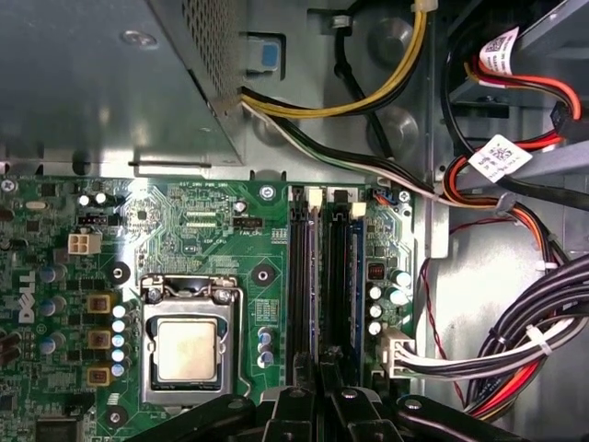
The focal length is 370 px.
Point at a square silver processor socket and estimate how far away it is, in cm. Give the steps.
Location: (185, 356)
Edges: (185, 318), (185, 381)
Apparent size = 381 - 318 = 63 px
Real size ≈ 3.3 cm
Distance = focal length · real size / apparent size = 370 · 3.3 / 63 = 19.4 cm
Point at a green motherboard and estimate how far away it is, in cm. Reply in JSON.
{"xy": [98, 252], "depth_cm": 18.8}
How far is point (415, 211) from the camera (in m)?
0.201
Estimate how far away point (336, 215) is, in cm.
18.1
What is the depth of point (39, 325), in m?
0.186
